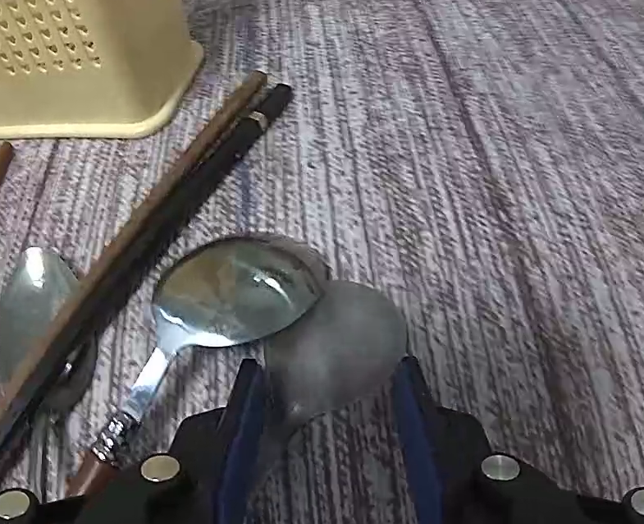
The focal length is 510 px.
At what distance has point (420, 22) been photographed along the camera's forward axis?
214 millimetres

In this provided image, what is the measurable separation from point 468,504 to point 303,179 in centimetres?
12.0

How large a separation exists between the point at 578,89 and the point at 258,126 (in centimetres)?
13.4

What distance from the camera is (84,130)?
18.6cm

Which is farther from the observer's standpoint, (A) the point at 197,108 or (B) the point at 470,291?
(A) the point at 197,108

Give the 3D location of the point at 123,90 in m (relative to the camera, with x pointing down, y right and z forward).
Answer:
(-0.063, -0.074, 0.169)

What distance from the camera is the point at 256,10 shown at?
0.23 meters

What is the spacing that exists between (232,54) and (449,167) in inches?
4.42

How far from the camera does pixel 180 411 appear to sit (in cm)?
12.8

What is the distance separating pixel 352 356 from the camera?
5.11 inches

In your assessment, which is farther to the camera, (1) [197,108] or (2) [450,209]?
(1) [197,108]

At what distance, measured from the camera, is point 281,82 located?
19.6 centimetres

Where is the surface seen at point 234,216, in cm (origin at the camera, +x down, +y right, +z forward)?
(-1.5, -2.8, 16.1)

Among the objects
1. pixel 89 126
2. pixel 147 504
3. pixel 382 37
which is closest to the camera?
pixel 147 504

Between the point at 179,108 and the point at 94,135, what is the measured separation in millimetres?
37

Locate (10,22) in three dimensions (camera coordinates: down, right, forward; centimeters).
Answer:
(-8.4, -11.2, 14.0)

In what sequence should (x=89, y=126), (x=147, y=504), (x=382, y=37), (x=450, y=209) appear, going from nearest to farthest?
(x=147, y=504)
(x=450, y=209)
(x=89, y=126)
(x=382, y=37)

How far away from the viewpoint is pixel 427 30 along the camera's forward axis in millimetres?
209

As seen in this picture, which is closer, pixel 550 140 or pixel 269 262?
pixel 269 262

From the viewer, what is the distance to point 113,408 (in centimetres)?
12.9

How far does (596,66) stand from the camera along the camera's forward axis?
19.3 centimetres

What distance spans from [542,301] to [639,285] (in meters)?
0.04

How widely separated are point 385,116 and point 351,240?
0.06 metres
